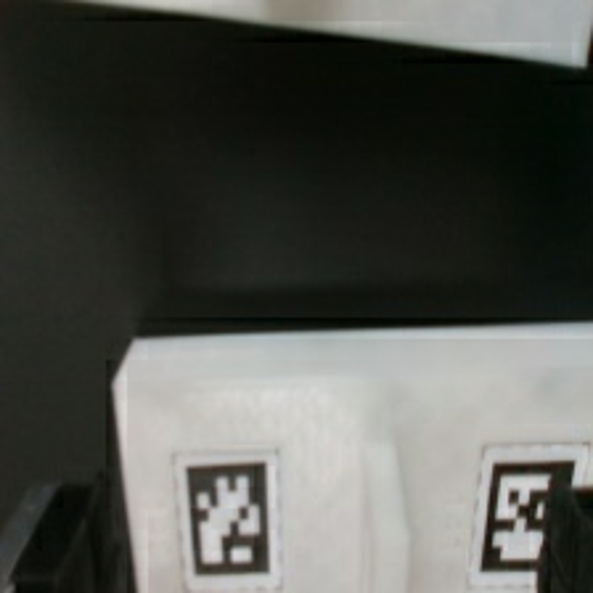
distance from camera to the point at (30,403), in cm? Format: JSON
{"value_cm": 11.4}

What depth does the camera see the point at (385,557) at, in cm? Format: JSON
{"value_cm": 8.7}

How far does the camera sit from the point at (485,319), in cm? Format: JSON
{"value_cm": 10.6}

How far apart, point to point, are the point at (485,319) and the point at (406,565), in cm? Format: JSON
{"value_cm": 4.2}

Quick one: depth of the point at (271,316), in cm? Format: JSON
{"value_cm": 10.7}

